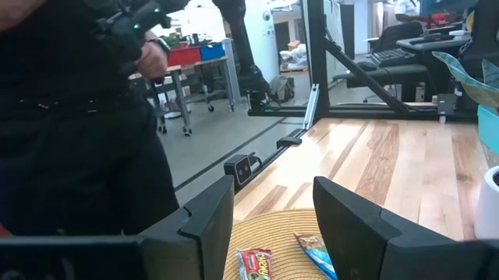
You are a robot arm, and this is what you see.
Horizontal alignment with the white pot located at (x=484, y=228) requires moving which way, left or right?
Right
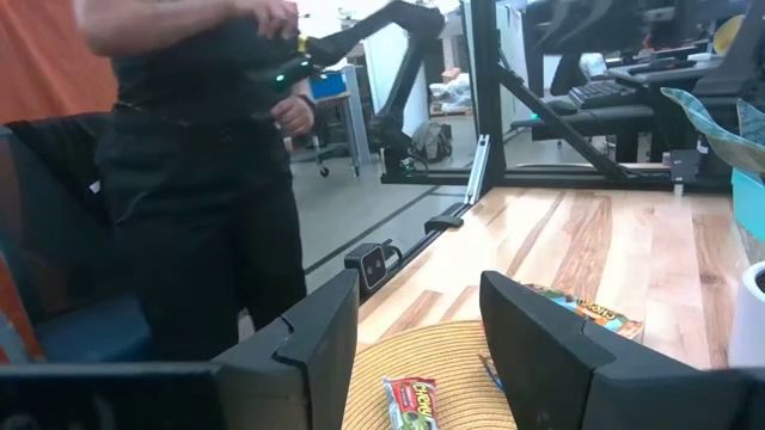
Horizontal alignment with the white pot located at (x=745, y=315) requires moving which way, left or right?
Right
